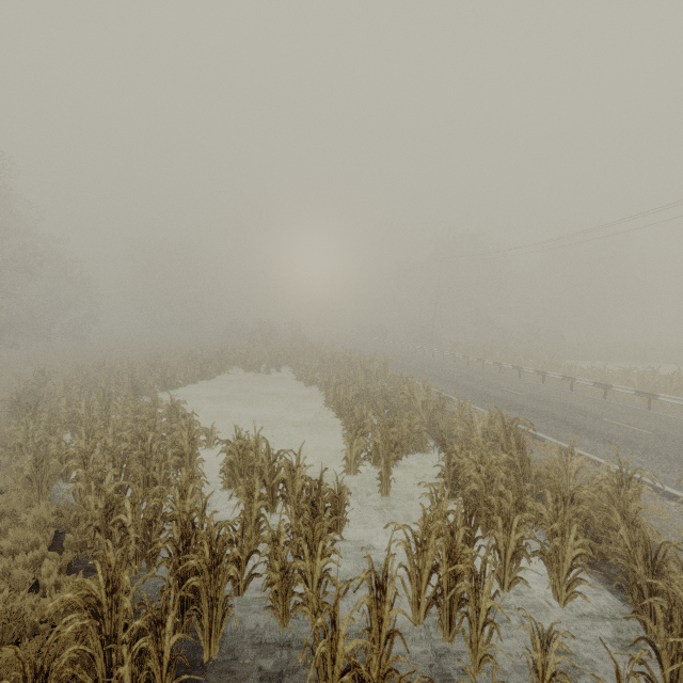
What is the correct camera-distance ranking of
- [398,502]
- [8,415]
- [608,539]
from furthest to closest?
[8,415], [398,502], [608,539]

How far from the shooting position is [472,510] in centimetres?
627

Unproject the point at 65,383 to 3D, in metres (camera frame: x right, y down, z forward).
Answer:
(-12.86, 1.96, 15.91)

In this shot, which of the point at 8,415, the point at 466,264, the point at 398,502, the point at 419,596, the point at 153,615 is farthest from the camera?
the point at 466,264

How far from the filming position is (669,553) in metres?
6.43

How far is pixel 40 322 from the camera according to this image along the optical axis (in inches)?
1224

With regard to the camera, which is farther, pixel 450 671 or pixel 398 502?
pixel 398 502

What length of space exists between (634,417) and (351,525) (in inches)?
521

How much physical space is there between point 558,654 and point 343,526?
153 inches

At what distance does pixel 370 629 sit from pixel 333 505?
126 inches

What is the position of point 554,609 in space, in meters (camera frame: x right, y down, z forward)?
(3.50, 4.41, 5.61)

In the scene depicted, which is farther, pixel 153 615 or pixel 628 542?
pixel 628 542

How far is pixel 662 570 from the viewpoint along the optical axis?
4.68 metres

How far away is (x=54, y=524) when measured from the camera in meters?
7.29

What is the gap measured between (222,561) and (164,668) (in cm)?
115

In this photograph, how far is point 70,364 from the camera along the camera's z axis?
2725 centimetres

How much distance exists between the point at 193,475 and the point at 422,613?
18.1ft

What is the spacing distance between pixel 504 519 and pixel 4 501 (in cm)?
1076

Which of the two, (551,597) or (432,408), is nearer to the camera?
(551,597)

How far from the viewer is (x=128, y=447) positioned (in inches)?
338
